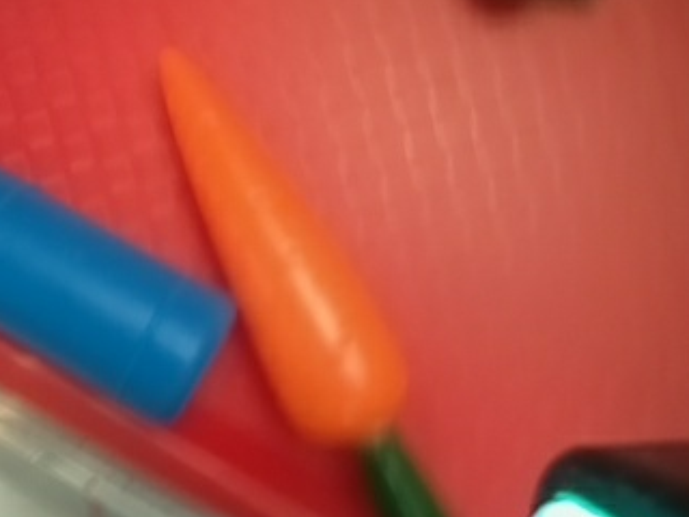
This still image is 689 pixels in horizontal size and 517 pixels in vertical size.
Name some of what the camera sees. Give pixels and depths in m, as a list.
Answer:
- blue bottle [16, 270]: 0.136 m
- orange carrot [278, 278]: 0.146 m

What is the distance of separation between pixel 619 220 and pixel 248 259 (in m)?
0.094

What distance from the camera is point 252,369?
15.6 centimetres

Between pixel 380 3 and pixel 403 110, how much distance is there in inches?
1.06

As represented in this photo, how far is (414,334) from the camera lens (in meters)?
0.174

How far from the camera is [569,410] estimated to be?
17.8 cm

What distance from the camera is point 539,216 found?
17.9 cm

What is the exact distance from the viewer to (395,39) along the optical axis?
178 millimetres

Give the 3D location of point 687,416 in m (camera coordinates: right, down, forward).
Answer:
(0.086, 0.039, 0.181)

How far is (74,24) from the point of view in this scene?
169 millimetres

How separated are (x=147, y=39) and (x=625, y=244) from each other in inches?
5.01

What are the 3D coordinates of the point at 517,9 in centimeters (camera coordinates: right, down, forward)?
(4.3, -6.1, 18.1)

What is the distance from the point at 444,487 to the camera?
0.173m

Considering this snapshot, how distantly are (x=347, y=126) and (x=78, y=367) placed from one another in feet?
0.279

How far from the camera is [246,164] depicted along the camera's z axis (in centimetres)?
15.3
